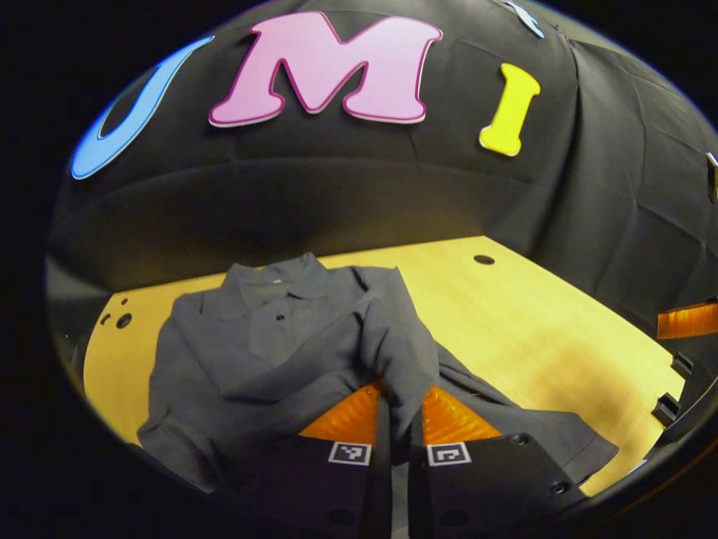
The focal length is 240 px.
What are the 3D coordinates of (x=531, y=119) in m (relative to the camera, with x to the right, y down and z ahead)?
(0.409, -0.449, 0.373)

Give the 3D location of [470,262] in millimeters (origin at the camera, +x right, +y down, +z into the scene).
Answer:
(249, -19, 499)

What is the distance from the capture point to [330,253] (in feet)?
1.730

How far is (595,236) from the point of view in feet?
1.398

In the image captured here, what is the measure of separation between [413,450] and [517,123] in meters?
0.671

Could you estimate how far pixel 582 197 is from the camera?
0.436 metres

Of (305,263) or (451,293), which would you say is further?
(305,263)

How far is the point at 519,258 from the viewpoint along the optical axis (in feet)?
1.688

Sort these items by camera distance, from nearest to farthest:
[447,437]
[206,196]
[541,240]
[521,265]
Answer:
[447,437] < [206,196] < [521,265] < [541,240]

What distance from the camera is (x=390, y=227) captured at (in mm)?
522

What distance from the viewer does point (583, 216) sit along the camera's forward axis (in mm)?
450

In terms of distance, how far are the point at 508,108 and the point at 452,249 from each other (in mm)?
434

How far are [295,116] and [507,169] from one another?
0.511m

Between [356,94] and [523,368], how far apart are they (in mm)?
530

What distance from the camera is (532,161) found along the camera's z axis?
467 mm

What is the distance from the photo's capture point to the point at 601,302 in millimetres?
462

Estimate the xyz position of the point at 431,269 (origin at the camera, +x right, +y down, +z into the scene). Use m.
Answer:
(0.149, -0.001, 0.476)

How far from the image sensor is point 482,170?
46.3 cm

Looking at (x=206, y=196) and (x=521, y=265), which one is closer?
(x=206, y=196)

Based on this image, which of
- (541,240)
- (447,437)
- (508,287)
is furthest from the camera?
(541,240)

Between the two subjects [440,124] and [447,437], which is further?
[440,124]

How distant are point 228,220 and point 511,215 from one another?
2.376 feet

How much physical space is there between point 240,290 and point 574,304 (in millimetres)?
658
